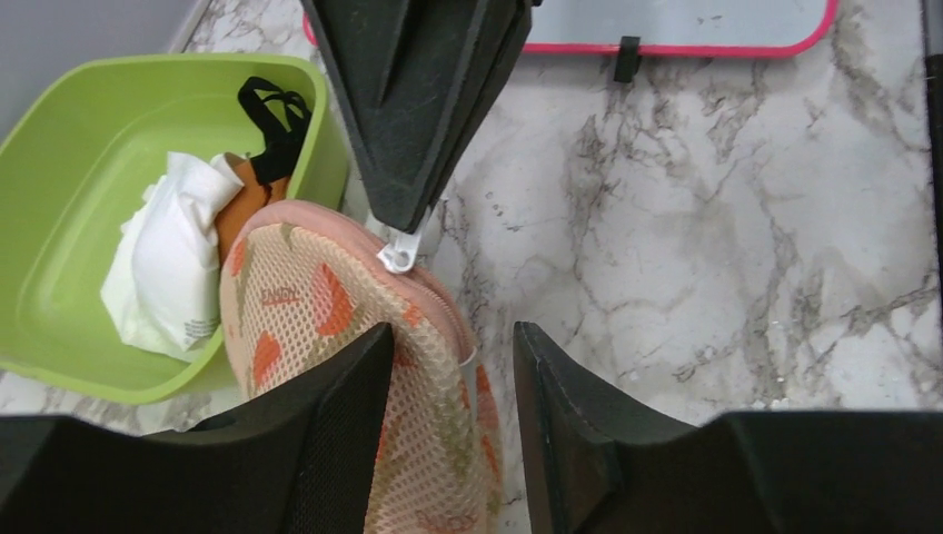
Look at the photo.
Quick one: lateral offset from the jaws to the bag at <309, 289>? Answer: left by 5.0 centimetres
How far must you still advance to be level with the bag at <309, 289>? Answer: 2.2 centimetres
